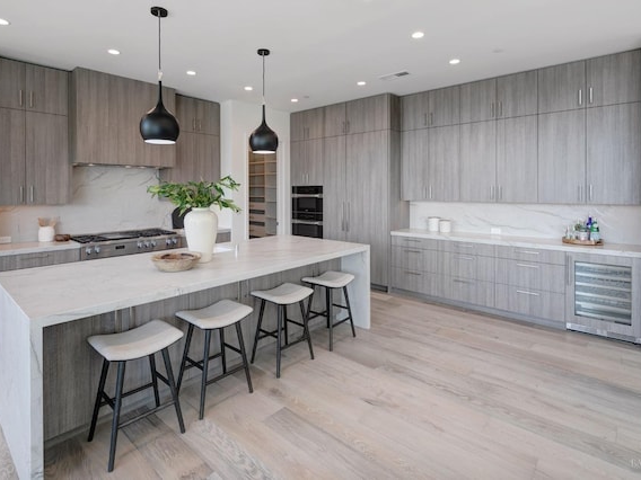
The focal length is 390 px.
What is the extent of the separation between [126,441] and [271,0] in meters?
2.98

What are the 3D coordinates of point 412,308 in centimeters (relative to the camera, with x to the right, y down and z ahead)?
(112, 83, 480)

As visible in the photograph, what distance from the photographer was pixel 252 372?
305cm

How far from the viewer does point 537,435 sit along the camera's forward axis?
2324 mm

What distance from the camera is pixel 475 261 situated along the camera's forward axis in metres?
4.67

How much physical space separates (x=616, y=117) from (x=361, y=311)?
313 centimetres

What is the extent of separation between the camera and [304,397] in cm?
270

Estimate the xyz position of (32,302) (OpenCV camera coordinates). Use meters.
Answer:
(-1.37, 0.30, 1.82)

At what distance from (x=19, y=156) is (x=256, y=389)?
341 centimetres

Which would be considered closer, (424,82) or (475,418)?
(475,418)

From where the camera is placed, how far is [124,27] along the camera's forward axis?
122 inches

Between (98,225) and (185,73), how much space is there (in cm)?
213

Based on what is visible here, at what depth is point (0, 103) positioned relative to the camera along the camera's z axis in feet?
12.3

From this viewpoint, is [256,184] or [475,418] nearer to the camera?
[475,418]

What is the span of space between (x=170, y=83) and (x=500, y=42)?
361cm

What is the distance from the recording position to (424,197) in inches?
209

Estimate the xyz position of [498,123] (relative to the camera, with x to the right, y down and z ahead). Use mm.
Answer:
(2078, -1368, 4645)

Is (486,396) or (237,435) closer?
(237,435)

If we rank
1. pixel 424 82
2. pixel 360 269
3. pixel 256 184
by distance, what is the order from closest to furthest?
pixel 360 269
pixel 424 82
pixel 256 184

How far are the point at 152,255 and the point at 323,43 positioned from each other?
93.5 inches

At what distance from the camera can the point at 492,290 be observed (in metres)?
4.55

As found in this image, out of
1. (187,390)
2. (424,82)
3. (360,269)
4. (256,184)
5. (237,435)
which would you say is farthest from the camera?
(256,184)

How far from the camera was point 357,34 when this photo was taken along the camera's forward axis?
3.35 meters
